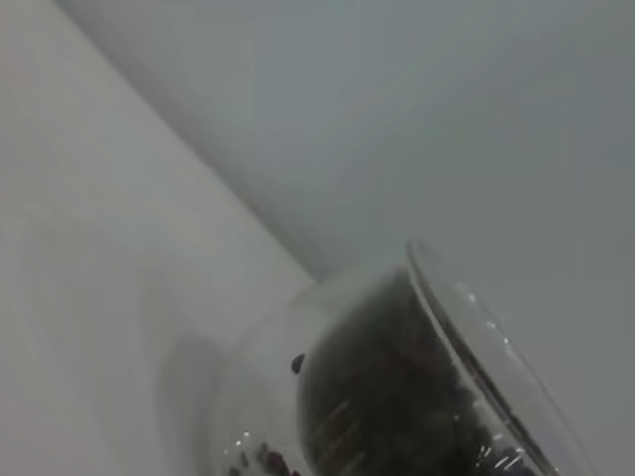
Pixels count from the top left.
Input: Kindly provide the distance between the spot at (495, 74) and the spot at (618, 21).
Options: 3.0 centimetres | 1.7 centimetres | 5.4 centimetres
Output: 5.4 centimetres
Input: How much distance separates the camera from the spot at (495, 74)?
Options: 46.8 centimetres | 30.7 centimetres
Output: 46.8 centimetres
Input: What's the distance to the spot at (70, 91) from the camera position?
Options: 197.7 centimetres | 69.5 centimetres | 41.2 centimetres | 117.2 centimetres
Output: 41.2 centimetres
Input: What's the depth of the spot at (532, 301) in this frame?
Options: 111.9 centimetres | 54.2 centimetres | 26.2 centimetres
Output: 54.2 centimetres
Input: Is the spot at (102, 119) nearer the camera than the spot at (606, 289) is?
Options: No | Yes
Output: Yes
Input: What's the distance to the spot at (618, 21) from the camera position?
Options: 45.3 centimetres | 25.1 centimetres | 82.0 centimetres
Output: 45.3 centimetres
